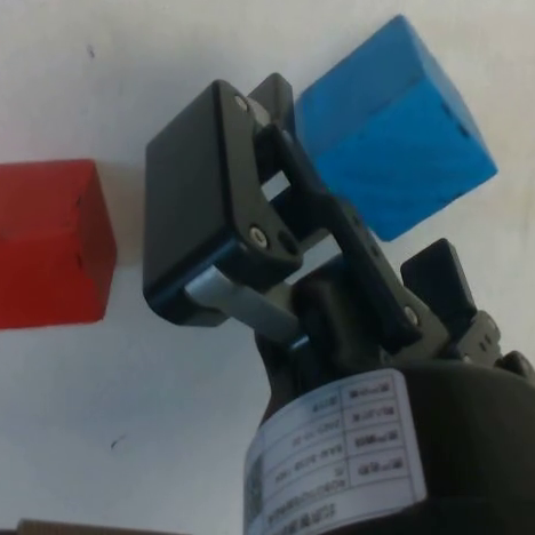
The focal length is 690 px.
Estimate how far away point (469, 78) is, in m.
0.277
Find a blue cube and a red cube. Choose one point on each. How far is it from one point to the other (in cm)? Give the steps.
Blue cube: at (389, 134), depth ≈ 23.2 cm
Red cube: at (29, 237), depth ≈ 25.8 cm
Offset across the image ≈ 13.3 cm
Depth offset = 25.8 − 23.2 = 2.6 cm
Straight-line distance = √(offset across the image² + depth offset²) = √(13.3² + 2.6²) = 13.6 cm
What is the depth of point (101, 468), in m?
0.444
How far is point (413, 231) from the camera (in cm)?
32.6
